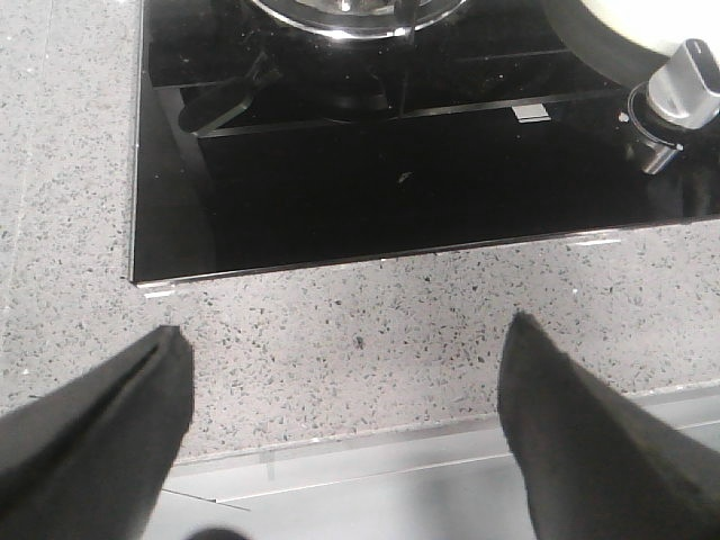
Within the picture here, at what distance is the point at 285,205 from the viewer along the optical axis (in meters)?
0.299

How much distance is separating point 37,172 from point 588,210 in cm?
30.4

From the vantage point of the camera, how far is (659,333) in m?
0.277

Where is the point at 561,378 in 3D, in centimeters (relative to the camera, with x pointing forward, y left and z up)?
(9.2, -3.3, -2.2)

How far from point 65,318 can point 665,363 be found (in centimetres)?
29.2

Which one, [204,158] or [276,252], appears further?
[204,158]

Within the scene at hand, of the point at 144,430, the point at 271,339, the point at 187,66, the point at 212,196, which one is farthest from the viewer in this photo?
the point at 187,66

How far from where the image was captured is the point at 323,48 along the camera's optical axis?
353 millimetres

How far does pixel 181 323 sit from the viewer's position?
0.271 meters

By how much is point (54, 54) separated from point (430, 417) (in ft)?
1.030

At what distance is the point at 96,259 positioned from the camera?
285 mm

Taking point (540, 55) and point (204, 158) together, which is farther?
point (540, 55)

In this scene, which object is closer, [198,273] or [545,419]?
[545,419]

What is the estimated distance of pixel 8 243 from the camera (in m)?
0.288

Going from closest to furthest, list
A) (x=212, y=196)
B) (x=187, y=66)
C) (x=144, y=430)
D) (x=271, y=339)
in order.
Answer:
1. (x=144, y=430)
2. (x=271, y=339)
3. (x=212, y=196)
4. (x=187, y=66)

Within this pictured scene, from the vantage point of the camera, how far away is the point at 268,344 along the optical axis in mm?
267

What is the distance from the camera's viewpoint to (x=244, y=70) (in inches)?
13.53

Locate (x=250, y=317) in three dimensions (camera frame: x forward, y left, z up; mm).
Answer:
(273, 55, -36)

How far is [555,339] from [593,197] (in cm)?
8.6

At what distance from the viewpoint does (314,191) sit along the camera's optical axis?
30.3 cm

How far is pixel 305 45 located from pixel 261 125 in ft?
0.226

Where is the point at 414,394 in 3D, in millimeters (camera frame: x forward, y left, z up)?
(259, -25, -70)

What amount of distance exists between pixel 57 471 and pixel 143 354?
0.089ft
